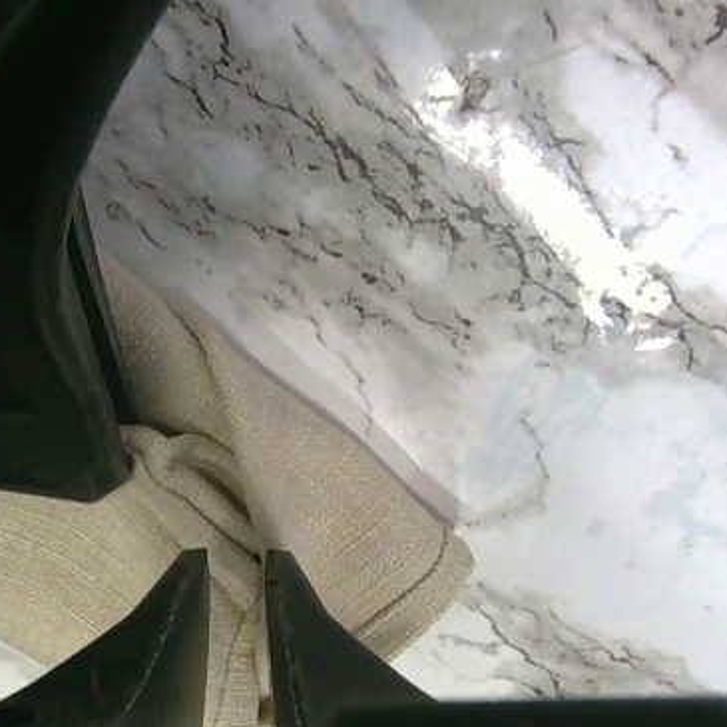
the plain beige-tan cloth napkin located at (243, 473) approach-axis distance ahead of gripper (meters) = 0.02
